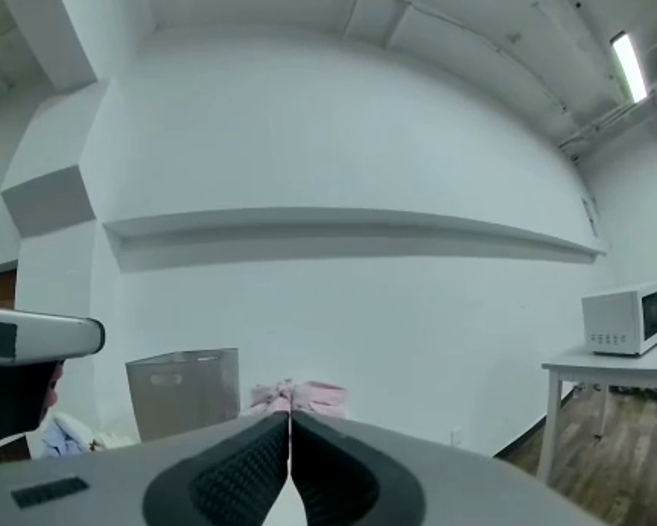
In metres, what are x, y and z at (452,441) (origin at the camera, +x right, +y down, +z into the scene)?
(0.691, 0.886, 0.932)

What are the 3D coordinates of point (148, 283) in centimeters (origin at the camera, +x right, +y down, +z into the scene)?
(-68.5, 5.7, 71.5)

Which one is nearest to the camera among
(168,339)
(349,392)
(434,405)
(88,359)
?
(88,359)

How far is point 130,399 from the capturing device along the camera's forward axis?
55.5 centimetres

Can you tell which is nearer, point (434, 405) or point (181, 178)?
point (181, 178)

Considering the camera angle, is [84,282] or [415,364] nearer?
[84,282]

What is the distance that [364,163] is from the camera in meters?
0.994

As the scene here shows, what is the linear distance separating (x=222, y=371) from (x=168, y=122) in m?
1.013

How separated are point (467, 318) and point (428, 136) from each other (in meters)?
1.013

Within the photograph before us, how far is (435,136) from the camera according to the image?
126.3cm

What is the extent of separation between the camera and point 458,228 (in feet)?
4.110

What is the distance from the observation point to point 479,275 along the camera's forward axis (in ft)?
4.161

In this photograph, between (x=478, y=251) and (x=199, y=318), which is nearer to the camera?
(x=199, y=318)

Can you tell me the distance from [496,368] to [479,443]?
442 millimetres

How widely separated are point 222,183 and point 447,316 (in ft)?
3.847

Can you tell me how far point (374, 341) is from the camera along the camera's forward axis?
937mm

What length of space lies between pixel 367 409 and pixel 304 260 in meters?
0.679

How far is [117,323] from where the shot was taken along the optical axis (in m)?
0.603

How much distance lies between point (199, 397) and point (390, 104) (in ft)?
5.230

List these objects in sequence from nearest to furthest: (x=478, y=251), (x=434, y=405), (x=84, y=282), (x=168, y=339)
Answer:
(x=84, y=282) < (x=168, y=339) < (x=434, y=405) < (x=478, y=251)

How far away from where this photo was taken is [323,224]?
39.91 inches

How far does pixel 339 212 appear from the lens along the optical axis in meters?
0.927

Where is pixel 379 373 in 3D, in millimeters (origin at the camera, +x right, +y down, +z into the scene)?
(228, 458, 904)
